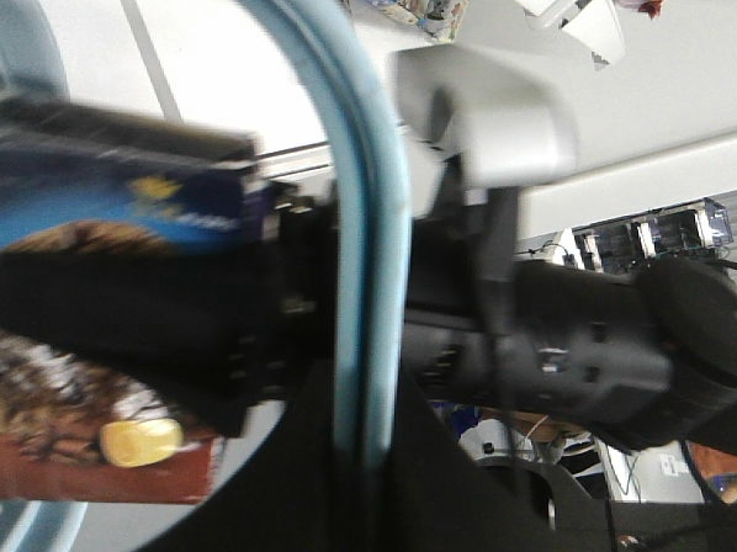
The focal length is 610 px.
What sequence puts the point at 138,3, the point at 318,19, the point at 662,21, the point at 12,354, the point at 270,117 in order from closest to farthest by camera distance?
the point at 318,19, the point at 12,354, the point at 138,3, the point at 270,117, the point at 662,21

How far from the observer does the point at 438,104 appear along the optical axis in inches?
6.60

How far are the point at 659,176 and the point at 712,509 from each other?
941mm

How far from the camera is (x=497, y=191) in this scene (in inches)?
7.11

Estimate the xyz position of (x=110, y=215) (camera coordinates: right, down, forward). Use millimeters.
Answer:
(-64, -15, 151)

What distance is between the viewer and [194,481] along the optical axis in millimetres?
181

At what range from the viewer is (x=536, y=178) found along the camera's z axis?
0.554ft

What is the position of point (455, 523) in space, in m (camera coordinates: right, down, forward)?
(0.009, 0.026, 0.066)

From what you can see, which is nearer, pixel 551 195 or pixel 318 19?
pixel 318 19

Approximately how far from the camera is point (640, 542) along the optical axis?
0.40 metres

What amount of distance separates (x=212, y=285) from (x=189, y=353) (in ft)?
0.06

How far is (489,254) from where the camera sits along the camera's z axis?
0.631ft

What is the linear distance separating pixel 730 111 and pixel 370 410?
127.8 cm

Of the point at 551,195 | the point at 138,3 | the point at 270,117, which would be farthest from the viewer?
the point at 551,195

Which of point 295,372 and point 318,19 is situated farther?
point 295,372

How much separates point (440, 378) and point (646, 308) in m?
0.08

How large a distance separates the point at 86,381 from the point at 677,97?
1239 mm

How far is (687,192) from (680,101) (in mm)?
176

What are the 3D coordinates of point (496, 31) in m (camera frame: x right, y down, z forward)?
(0.255, -0.490, 1.205)

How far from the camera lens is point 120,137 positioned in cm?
15.7

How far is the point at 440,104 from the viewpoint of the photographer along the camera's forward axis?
0.547 feet

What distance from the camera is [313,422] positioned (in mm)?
90

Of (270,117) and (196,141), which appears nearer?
(196,141)
